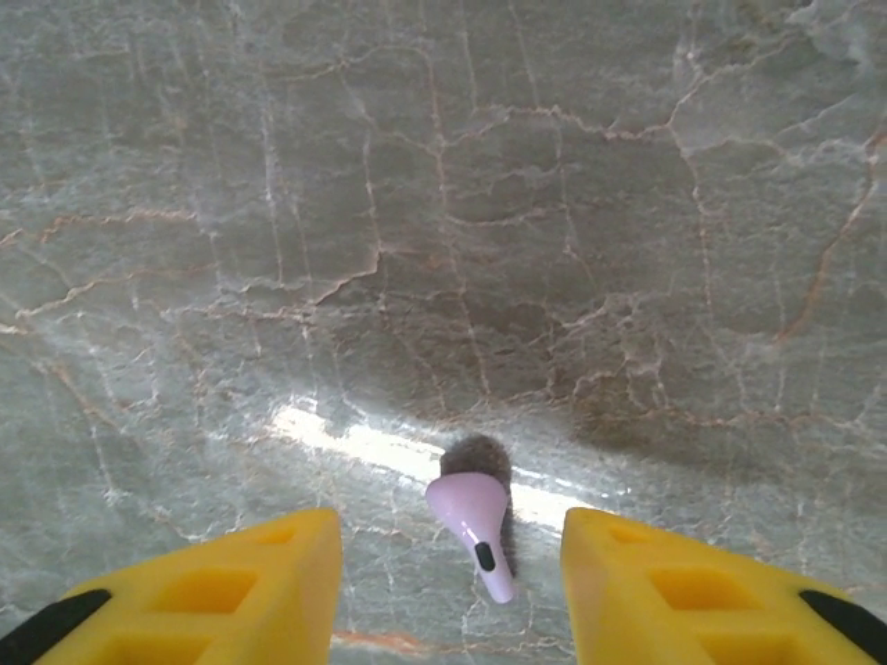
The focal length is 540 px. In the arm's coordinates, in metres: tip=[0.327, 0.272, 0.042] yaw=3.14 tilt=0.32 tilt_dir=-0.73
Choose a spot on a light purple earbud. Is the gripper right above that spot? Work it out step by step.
Light purple earbud: at (469, 502)
Where the gripper would land: (471, 482)
Gap right in the picture ≈ 0.000 m
Gap up in the picture ≈ -0.003 m
Picture right, in the arm's axes = (cos(yaw), sin(yaw)) = (cos(3.14), sin(3.14)) = (-1.000, 0.002)
Picture up, in the arm's axes = (-sin(yaw), cos(yaw)) = (-0.002, -1.000)
Move = gap right × picture right + gap up × picture up = 0.000 × (-1.000, 0.002) + (-0.003) × (-0.002, -1.000) = (0.000, 0.003) m
New position = tip + move = (0.327, 0.272) + (0.000, 0.003) = (0.327, 0.275) m
Distance to move = √(0.000² + 0.003²) = 0.003 m
Lined up (within 0.02 m)? 0.003 < 0.02, so yes
